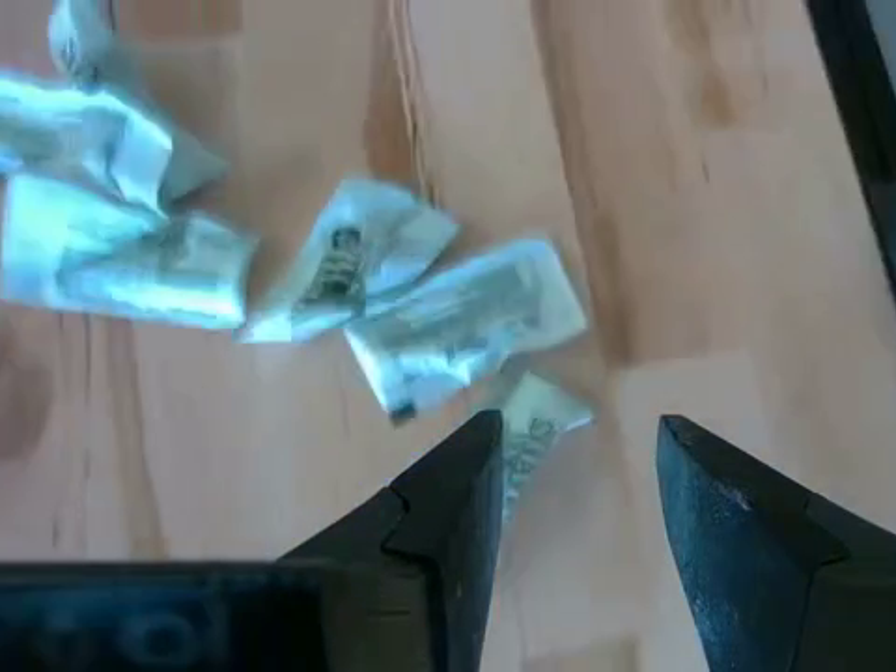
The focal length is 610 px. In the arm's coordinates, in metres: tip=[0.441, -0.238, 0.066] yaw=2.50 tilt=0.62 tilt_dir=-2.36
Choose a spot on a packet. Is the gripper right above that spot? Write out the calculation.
Packet: pixel (96, 258)
Going straight down, the gripper lands at: (550, 467)
Error right in the picture ≈ -0.123 m
Error up in the picture ≈ 0.054 m
Picture right, in the arm's axes = (cos(yaw), sin(yaw)) = (cos(2.50), sin(2.50)) = (-0.801, 0.598)
Picture up, in the arm's axes = (-sin(yaw), cos(yaw)) = (-0.598, -0.801)
Move = error right × picture right + error up × picture up = -0.123 × (-0.801, 0.598) + 0.054 × (-0.598, -0.801) = (0.066, -0.117) m
New position = tip + move = (0.441, -0.238) + (0.066, -0.117) = (0.507, -0.355) m
Distance to move = √(0.066² + (-0.117)²) = 0.134 m
Lined up (within 0.02 m)? 0.134 ≥ 0.02, so no
